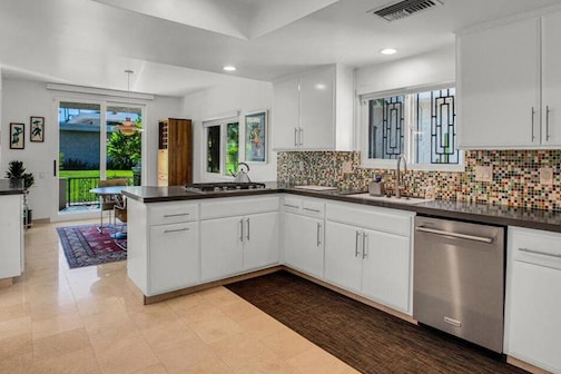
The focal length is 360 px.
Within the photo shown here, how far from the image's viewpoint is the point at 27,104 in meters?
6.58

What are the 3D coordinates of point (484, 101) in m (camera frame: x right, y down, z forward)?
(1.47, -0.61, 2.46)

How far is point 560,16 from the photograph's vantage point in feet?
6.73

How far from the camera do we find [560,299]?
6.30ft

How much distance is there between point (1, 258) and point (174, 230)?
1.78 meters

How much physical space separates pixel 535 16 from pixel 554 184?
3.74 ft

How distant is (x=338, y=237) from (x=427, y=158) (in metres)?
1.12

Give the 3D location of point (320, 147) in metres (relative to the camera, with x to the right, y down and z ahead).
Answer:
(0.44, -0.44, 3.86)

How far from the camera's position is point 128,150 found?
25.3ft

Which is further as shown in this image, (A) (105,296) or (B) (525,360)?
(A) (105,296)

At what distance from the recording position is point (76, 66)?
5.26 metres

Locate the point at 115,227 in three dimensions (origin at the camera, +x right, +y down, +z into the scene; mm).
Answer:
(-2748, 666, 6194)

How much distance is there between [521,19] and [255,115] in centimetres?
388

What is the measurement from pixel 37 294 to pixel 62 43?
2.40m

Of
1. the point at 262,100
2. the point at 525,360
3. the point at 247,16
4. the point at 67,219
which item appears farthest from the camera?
the point at 67,219

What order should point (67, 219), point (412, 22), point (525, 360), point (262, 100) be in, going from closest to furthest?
point (525, 360), point (412, 22), point (262, 100), point (67, 219)

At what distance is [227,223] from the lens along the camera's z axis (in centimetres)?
352

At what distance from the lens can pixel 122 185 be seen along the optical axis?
250 inches

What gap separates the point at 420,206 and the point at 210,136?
528 cm

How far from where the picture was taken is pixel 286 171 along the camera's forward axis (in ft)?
15.9

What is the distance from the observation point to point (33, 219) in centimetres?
674

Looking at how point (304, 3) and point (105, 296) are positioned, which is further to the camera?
point (105, 296)

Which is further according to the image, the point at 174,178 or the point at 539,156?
the point at 174,178
